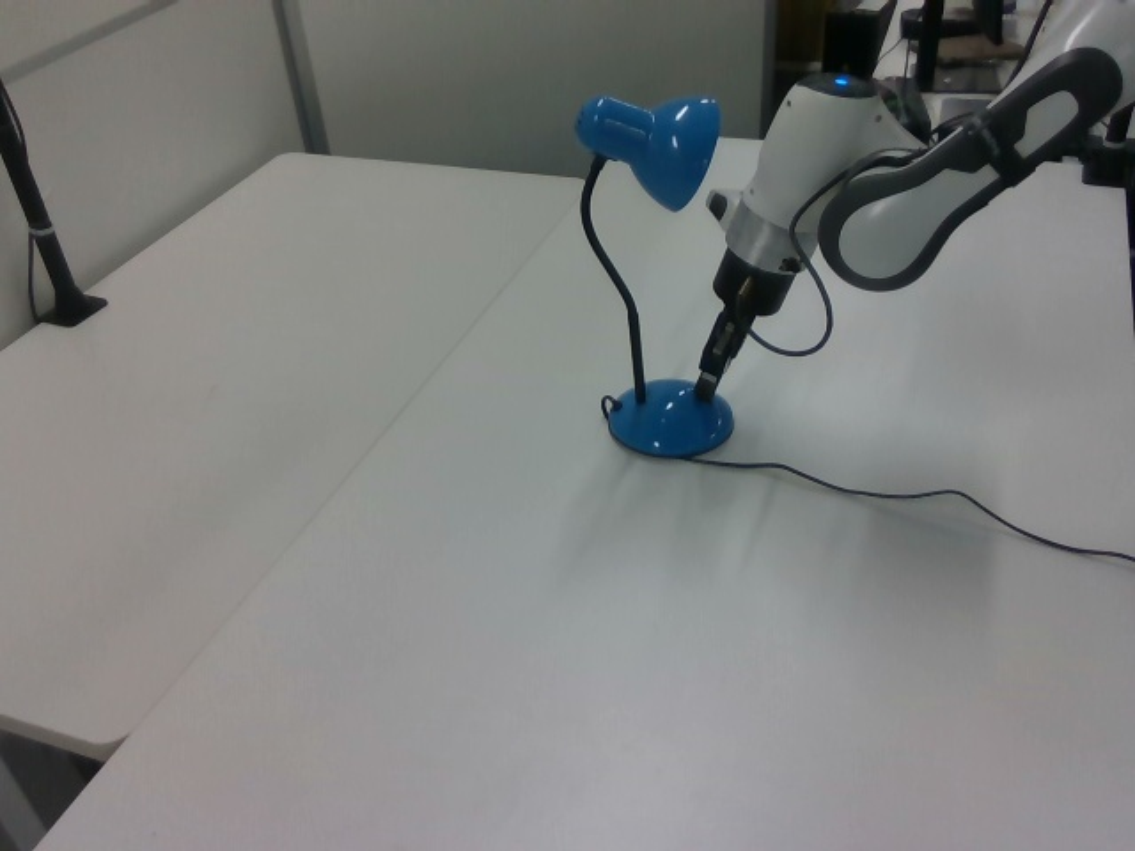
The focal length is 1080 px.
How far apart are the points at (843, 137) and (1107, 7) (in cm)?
22.3
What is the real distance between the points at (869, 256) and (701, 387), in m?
0.297
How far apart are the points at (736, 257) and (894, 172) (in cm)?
20.4
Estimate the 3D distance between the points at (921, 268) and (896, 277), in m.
0.021
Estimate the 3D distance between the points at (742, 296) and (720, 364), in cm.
7.2
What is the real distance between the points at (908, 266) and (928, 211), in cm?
4.8
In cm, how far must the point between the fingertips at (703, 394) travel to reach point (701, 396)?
1.3
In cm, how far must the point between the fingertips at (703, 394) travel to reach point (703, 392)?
1.7
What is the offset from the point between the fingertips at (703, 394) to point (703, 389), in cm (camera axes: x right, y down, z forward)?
-0.2, -0.5, -1.8
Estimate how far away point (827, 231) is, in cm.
92.6
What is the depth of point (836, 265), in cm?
93.7
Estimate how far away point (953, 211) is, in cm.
87.8
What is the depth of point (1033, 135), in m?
0.840
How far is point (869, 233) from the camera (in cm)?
89.4
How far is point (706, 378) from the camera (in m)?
1.154
